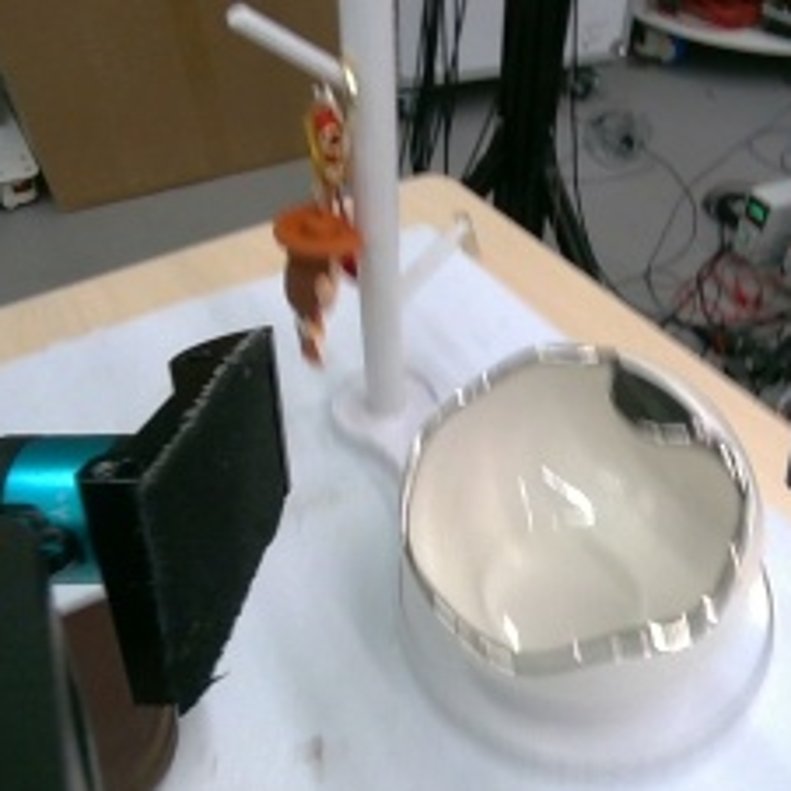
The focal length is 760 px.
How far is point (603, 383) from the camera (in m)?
0.302
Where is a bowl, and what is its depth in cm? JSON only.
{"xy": [589, 603], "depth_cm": 30.2}
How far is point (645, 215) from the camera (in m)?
1.864
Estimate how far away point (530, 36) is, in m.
1.238
